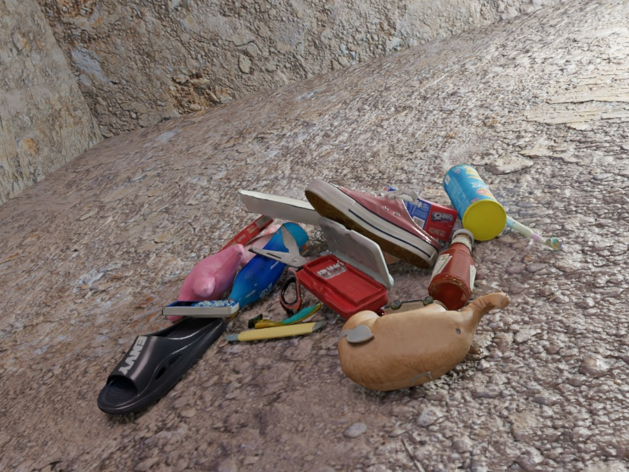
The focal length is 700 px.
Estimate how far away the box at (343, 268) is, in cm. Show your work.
Edges: (304, 264), (386, 304)
Actual size across the view ≈ 14.1 cm
Size in pixels = √((386 − 304)² + (304 − 264)²) = 91 px
Depth = focal length × actual size ÷ size in pixels = 700 × 14.1 ÷ 91 = 108.5 cm
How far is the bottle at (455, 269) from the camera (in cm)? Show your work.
Edges: (468, 230), (446, 308)
Actual size across the view ≈ 12.3 cm
Size in pixels = √((468 − 446)² + (308 − 230)²) = 81 px
Depth = focal length × actual size ÷ size in pixels = 700 × 12.3 ÷ 81 = 106.3 cm
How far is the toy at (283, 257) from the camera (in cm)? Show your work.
Edges: (252, 257), (291, 232)
Actual size across the view ≈ 9.2 cm
Size in pixels = √((291 − 252)² + (257 − 232)²) = 46 px
Depth = focal length × actual size ÷ size in pixels = 700 × 9.2 ÷ 46 = 140.0 cm
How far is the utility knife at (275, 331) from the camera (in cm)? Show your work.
Edges: (226, 338), (323, 326)
Actual size across the view ≈ 15.5 cm
Size in pixels = √((323 − 226)² + (338 − 326)²) = 98 px
Depth = focal length × actual size ÷ size in pixels = 700 × 15.5 ÷ 98 = 110.7 cm
